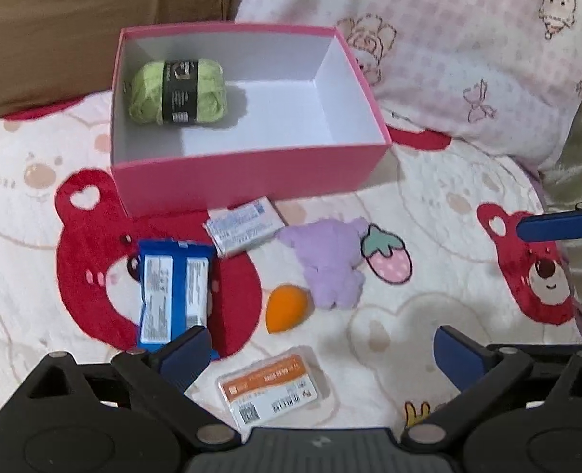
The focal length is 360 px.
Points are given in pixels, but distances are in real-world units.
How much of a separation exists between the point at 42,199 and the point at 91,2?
0.830ft

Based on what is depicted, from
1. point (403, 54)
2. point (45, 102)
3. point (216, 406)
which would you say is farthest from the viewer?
point (403, 54)

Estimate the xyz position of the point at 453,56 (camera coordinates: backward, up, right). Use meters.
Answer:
(-0.465, 0.281, 0.244)

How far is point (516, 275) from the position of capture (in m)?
0.466

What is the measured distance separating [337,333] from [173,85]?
33.9 centimetres

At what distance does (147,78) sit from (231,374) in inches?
13.27

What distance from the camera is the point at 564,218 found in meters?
0.175

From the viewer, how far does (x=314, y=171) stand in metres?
0.384

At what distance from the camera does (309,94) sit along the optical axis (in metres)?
0.513

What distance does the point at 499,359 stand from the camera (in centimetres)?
8.7

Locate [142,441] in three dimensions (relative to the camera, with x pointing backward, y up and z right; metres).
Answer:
(-0.053, -0.036, -0.028)

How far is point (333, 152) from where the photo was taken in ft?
1.166

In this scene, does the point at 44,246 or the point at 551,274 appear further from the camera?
the point at 551,274

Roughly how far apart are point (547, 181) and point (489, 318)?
0.669m

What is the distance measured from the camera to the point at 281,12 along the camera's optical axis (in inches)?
16.37

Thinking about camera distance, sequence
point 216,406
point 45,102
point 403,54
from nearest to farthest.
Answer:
point 216,406, point 45,102, point 403,54

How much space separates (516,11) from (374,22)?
0.765 feet

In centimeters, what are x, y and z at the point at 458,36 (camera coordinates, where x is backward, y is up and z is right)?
(-44.0, 30.5, 24.6)

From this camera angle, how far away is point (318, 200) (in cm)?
44.9

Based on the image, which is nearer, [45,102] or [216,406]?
[216,406]

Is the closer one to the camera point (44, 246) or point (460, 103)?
point (44, 246)

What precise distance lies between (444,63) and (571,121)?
1.039 feet

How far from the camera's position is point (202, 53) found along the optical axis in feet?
1.368
